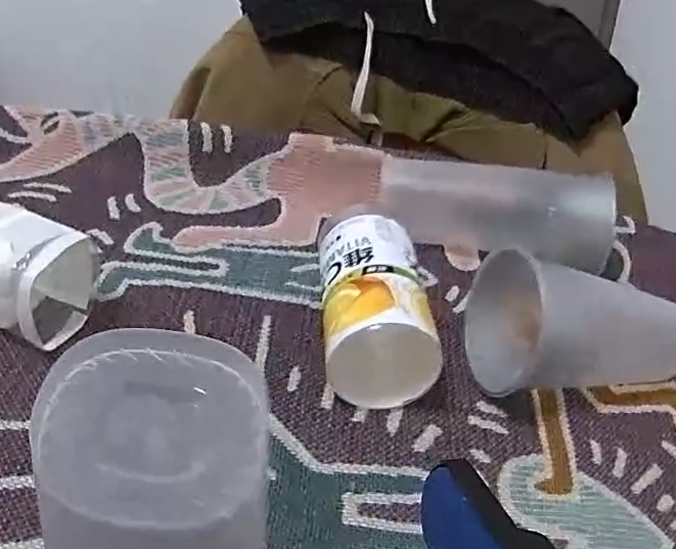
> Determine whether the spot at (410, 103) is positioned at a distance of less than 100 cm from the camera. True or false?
true
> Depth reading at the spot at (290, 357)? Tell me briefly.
The spot at (290, 357) sits about 37.1 cm away.
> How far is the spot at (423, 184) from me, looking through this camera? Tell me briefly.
Around 48.1 cm.
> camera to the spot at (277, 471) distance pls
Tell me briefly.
The spot at (277, 471) sits about 30.2 cm away.
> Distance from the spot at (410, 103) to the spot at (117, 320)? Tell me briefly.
~49.0 cm
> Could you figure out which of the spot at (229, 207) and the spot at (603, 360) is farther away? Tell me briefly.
The more distant is the spot at (229, 207).
